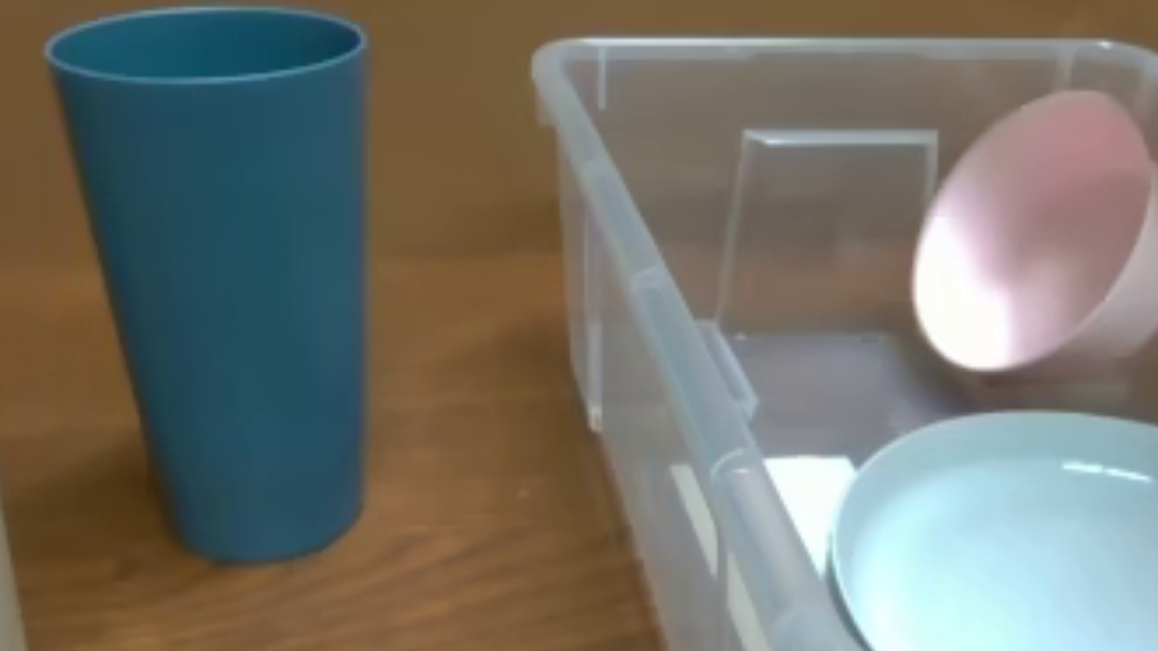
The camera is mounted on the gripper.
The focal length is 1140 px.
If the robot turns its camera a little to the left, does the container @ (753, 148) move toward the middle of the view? No.
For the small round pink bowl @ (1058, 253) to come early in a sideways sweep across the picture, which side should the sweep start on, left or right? Right.
